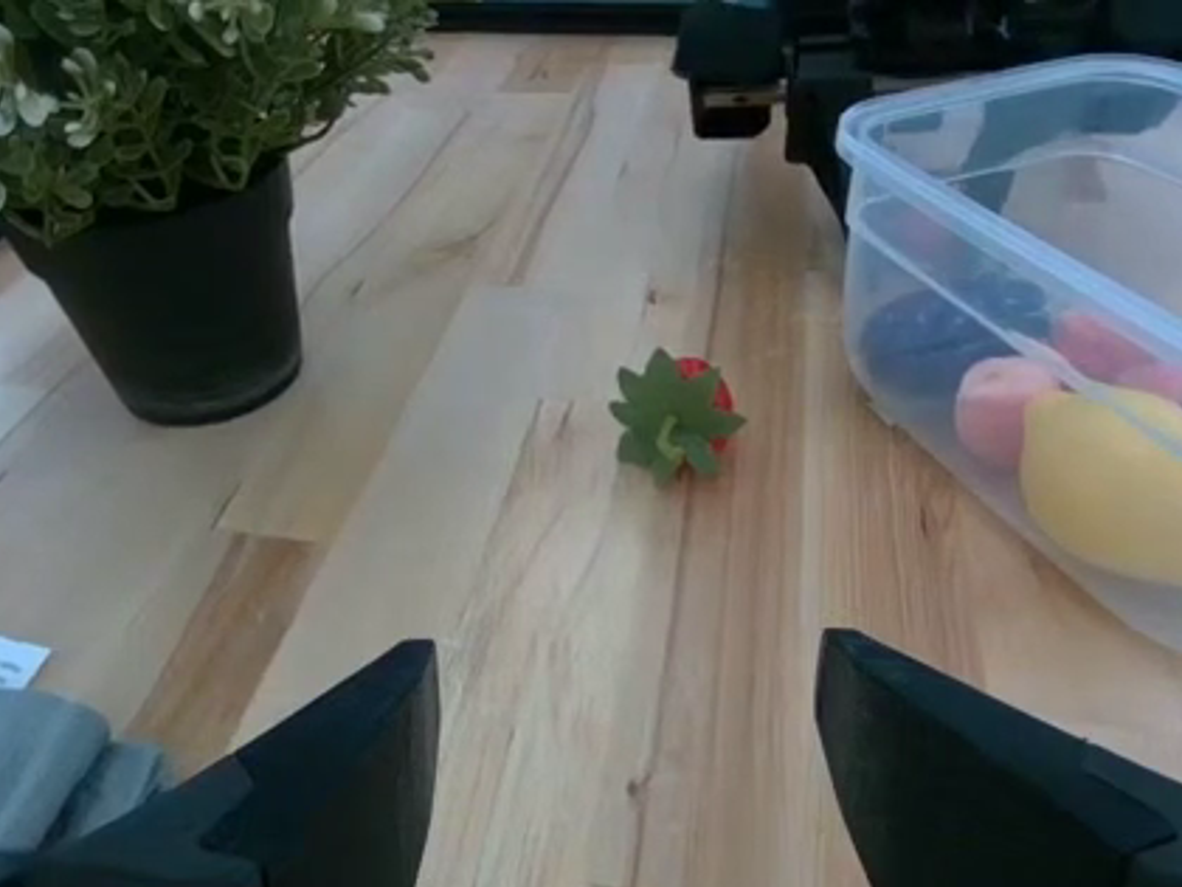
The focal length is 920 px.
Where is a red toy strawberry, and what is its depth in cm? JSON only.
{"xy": [676, 409], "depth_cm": 26.2}
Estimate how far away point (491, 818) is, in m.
0.20
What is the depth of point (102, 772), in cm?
19.6
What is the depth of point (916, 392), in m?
0.27
